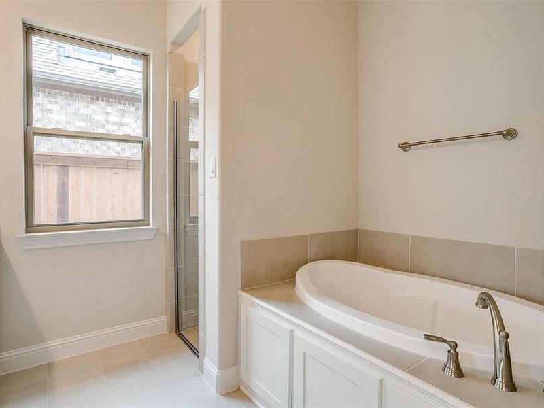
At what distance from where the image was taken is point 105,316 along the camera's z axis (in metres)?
2.26

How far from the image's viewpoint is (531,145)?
154cm

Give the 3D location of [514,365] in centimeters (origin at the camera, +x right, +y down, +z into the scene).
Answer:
(72, 48, 96)

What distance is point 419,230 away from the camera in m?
2.00

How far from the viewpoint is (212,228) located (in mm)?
1765

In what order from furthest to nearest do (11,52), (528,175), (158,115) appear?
(158,115) → (11,52) → (528,175)

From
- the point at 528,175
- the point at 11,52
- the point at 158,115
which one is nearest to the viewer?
the point at 528,175

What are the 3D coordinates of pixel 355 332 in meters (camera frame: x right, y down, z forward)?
(0.33, 0.50, 1.24)

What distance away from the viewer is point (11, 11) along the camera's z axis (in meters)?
1.87

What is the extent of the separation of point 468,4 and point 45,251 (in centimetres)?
294

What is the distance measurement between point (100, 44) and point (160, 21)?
49 cm

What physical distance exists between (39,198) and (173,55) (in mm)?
1445

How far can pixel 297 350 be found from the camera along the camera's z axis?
137 centimetres

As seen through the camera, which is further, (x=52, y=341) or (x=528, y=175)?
(x=52, y=341)

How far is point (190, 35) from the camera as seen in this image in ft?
7.53

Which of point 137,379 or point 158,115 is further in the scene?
point 158,115

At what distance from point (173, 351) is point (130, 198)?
1177mm

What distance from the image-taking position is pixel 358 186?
237cm

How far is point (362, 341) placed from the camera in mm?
1172

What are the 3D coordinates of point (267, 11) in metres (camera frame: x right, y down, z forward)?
(-0.03, -1.13, 1.84)

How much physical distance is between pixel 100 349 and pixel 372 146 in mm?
2444

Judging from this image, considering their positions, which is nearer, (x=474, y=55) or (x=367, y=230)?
(x=474, y=55)

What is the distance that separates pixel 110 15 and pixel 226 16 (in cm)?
112
